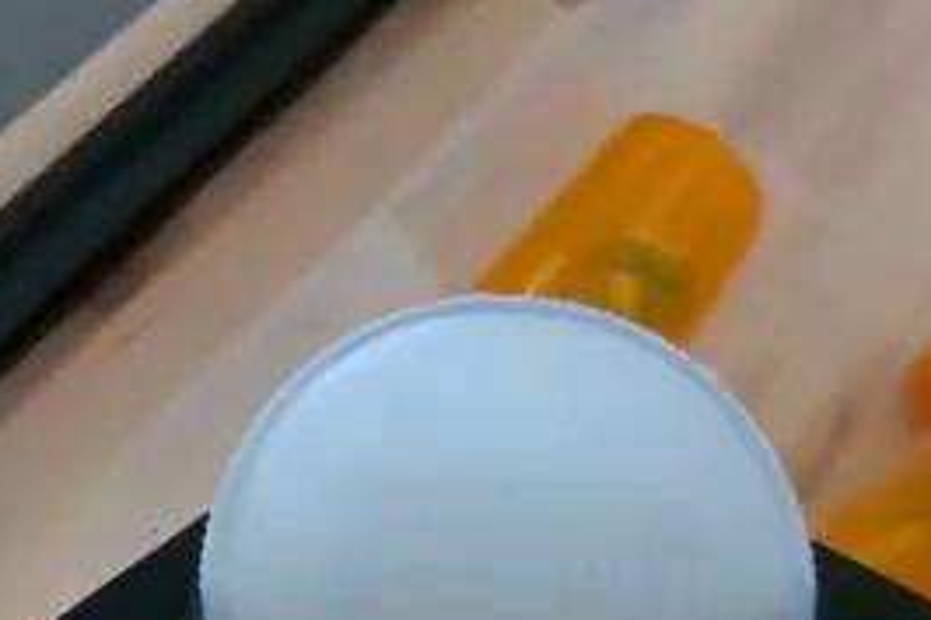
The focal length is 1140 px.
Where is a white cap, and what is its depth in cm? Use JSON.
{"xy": [509, 576], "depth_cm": 7.8}
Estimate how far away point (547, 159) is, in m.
0.266
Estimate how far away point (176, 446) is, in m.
0.231
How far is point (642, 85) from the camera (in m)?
0.277
